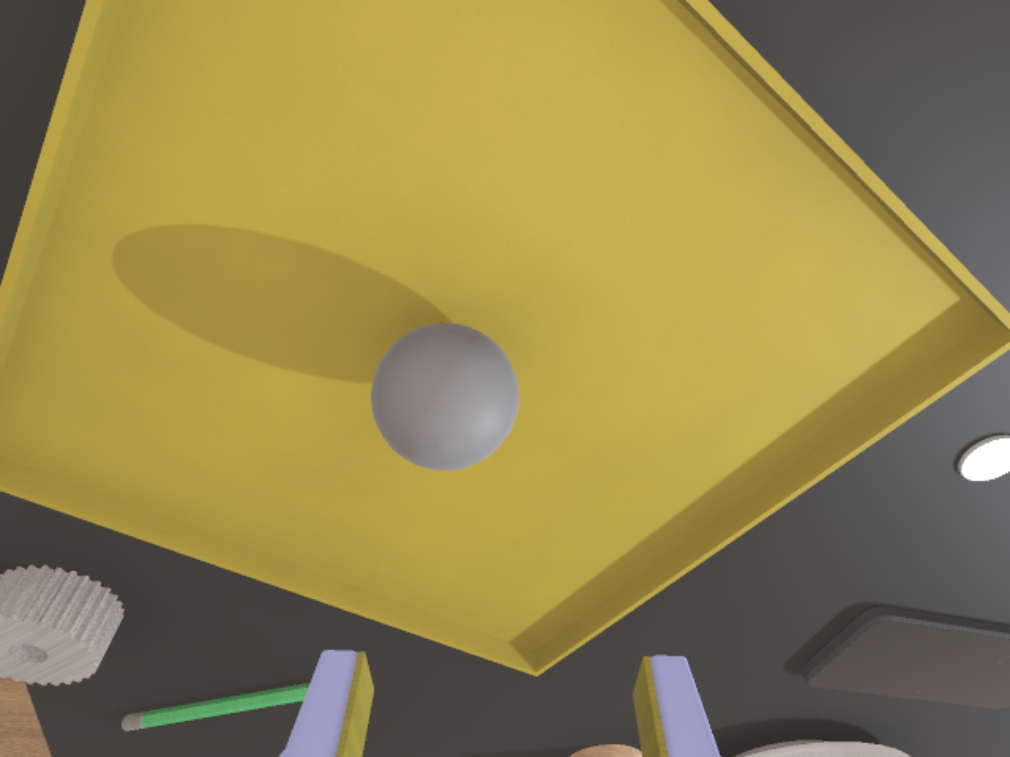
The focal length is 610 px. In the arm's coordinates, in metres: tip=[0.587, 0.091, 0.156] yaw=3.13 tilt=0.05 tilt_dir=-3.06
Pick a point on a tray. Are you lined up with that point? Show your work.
Tray: at (499, 212)
Going straight down, the gripper lands at: (494, 446)
Error right in the picture ≈ 0.002 m
Error up in the picture ≈ 0.054 m
Picture right, in the arm's axes = (cos(yaw), sin(yaw)) = (cos(3.13), sin(3.13)) = (-1.000, 0.012)
Picture up, in the arm's axes = (-sin(yaw), cos(yaw)) = (-0.012, -1.000)
Move = error right × picture right + error up × picture up = 0.002 × (-1.000, 0.012) + 0.054 × (-0.012, -1.000) = (-0.003, -0.054) m
Goal = tip + move = (0.587, 0.091) + (-0.003, -0.054) = (0.584, 0.037) m
Distance to move = √((-0.003)² + (-0.054)²) = 0.054 m
Lined up (within 0.02 m)? 0.054 ≥ 0.02, so no
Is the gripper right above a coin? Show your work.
Coin: at (987, 459)
Going straight down, the gripper lands at: (494, 446)
Error right in the picture ≈ 0.193 m
Error up in the picture ≈ -0.047 m
Picture right, in the arm's axes = (cos(yaw), sin(yaw)) = (cos(3.13), sin(3.13)) = (-1.000, 0.012)
Picture up, in the arm's axes = (-sin(yaw), cos(yaw)) = (-0.012, -1.000)
Move = error right × picture right + error up × picture up = 0.193 × (-1.000, 0.012) + (-0.047) × (-0.012, -1.000) = (-0.192, 0.049) m
Goal = tip + move = (0.587, 0.091) + (-0.192, 0.049) = (0.395, 0.140) m
Distance to move = √((-0.192)² + 0.049²) = 0.198 m
Lined up (within 0.02 m)? 0.198 ≥ 0.02, so no
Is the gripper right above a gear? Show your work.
Gear: at (54, 625)
Going straight down, the gripper lands at: (494, 446)
Error right in the picture ≈ -0.173 m
Error up in the picture ≈ -0.107 m
Picture right, in the arm's axes = (cos(yaw), sin(yaw)) = (cos(3.13), sin(3.13)) = (-1.000, 0.012)
Picture up, in the arm's axes = (-sin(yaw), cos(yaw)) = (-0.012, -1.000)
Move = error right × picture right + error up × picture up = -0.173 × (-1.000, 0.012) + (-0.107) × (-0.012, -1.000) = (0.174, 0.105) m
Goal = tip + move = (0.587, 0.091) + (0.174, 0.105) = (0.761, 0.196) m
Distance to move = √(0.174² + 0.105²) = 0.203 m
Lined up (within 0.02 m)? 0.203 ≥ 0.02, so no
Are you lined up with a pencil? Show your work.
Pencil: at (215, 707)
Going straight down, the gripper lands at: (494, 446)
Error right in the picture ≈ -0.145 m
Error up in the picture ≈ -0.215 m
Picture right, in the arm's axes = (cos(yaw), sin(yaw)) = (cos(3.13), sin(3.13)) = (-1.000, 0.012)
Picture up, in the arm's axes = (-sin(yaw), cos(yaw)) = (-0.012, -1.000)
Move = error right × picture right + error up × picture up = -0.145 × (-1.000, 0.012) + (-0.215) × (-0.012, -1.000) = (0.148, 0.213) m
Goal = tip + move = (0.587, 0.091) + (0.148, 0.213) = (0.735, 0.304) m
Distance to move = √(0.148² + 0.213²) = 0.259 m
Lined up (within 0.02 m)? 0.259 ≥ 0.02, so no
